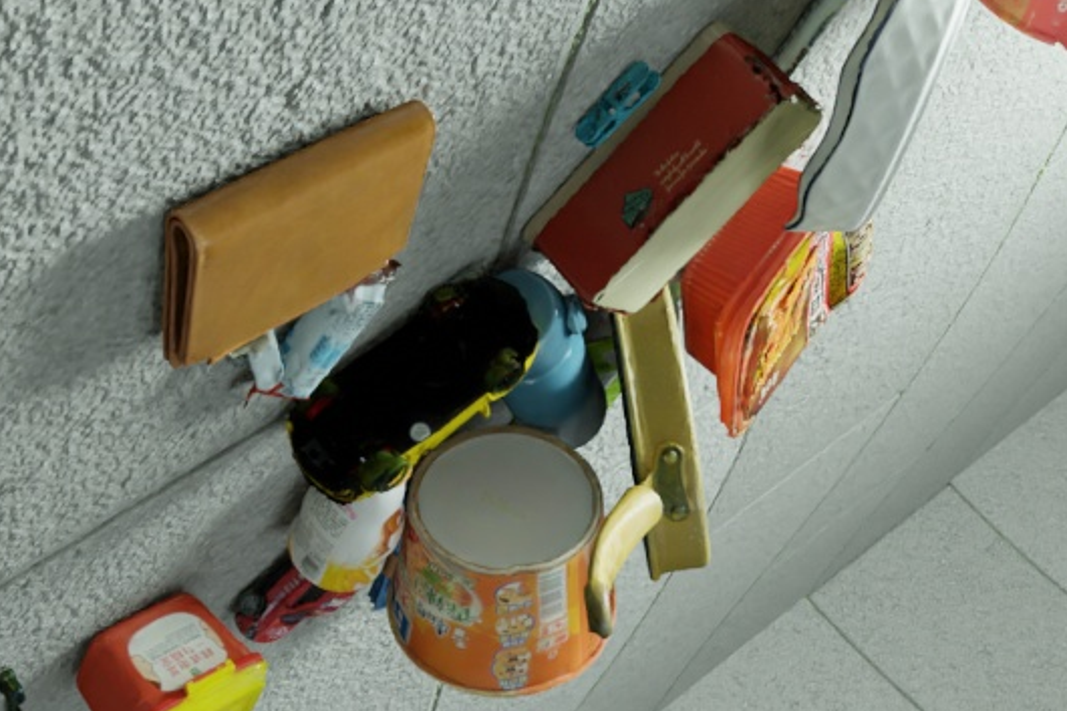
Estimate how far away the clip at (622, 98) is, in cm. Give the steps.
Edges: (577, 141), (653, 66)
Real span ≈ 5.6 cm
Apparent span = sqrt((653 - 577)^2 + (141 - 66)^2) = 107 px
Focal length ≈ 1850 px
Distance from the camera = focal length * real span / apparent span = 1850 * 5.6 / 107 = 96.8 cm
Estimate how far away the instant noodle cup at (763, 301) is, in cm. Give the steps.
Edges: (869, 229), (720, 421)
Real span ≈ 16.6 cm
Apparent span = sqrt((869 - 720)^2 + (421 - 229)^2) = 243 px
Distance from the camera = focal length * real span / apparent span = 1850 * 16.6 / 243 = 126.4 cm
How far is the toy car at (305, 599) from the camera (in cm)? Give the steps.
Edges: (238, 632), (386, 580)
Real span ≈ 10.2 cm
Apparent span = sqrt((386 - 238)^2 + (632 - 580)^2) = 157 px
Distance from the camera = focal length * real span / apparent span = 1850 * 10.2 / 157 = 120.2 cm
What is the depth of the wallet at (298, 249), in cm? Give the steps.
Edges: (162, 301), (427, 167)
Real span ≈ 13.2 cm
Apparent span = sqrt((427 - 162)^2 + (301 - 167)^2) = 297 px
Distance from the camera = focal length * real span / apparent span = 1850 * 13.2 / 297 = 82.2 cm
